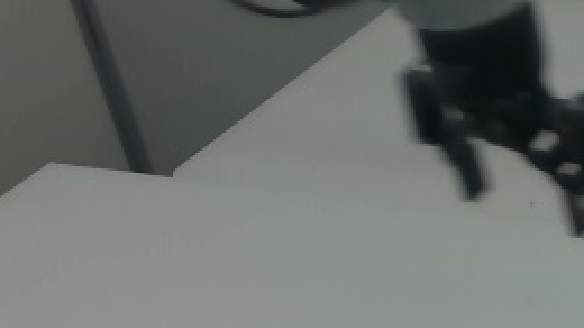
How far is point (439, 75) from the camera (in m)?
0.80
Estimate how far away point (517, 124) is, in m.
0.83
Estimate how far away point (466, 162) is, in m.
0.91
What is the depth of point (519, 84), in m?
0.80
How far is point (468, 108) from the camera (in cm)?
84.1
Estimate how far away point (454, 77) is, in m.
0.80
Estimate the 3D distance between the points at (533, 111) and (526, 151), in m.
0.03
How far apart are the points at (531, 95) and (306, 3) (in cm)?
17.6
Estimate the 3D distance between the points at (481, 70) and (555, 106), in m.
0.05
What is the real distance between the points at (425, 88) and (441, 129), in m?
0.04
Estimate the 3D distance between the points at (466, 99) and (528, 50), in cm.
4.7
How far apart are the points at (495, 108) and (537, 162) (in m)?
0.04
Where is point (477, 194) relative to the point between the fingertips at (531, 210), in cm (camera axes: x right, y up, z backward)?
-3.6, 1.2, -2.3
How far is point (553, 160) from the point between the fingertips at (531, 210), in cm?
7.5
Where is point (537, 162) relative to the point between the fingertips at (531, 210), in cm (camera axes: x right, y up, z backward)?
0.2, 2.5, 7.1
